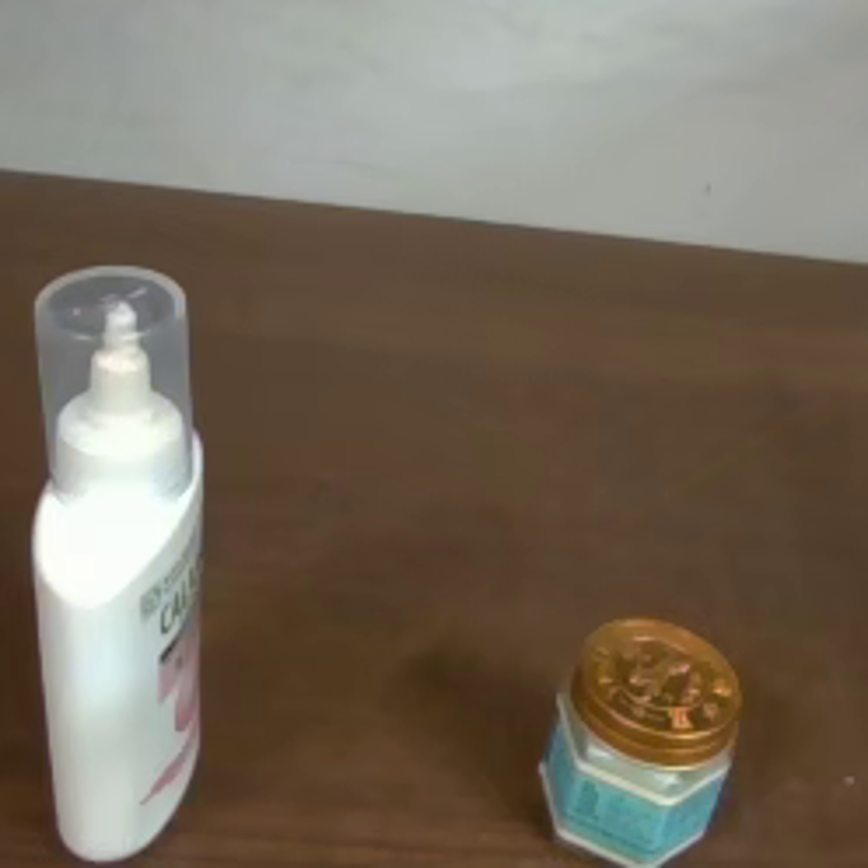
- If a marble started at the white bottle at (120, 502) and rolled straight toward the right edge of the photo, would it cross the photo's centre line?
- yes
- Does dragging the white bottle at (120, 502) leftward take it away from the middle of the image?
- yes
